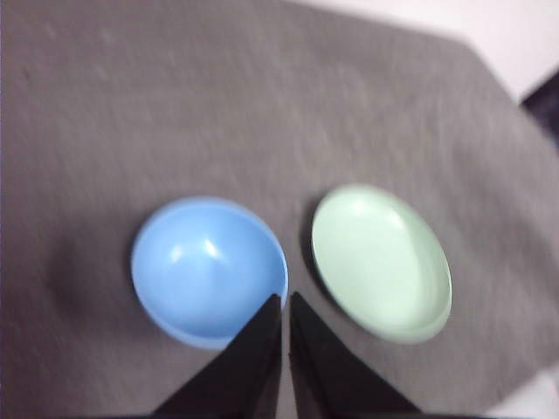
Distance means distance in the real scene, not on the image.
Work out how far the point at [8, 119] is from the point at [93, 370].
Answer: 25.9 cm
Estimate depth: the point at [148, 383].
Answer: 32.2 cm
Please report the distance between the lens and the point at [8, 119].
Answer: 38.9 cm
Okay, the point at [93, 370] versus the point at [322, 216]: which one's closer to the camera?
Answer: the point at [93, 370]
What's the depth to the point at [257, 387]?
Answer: 7.8 cm
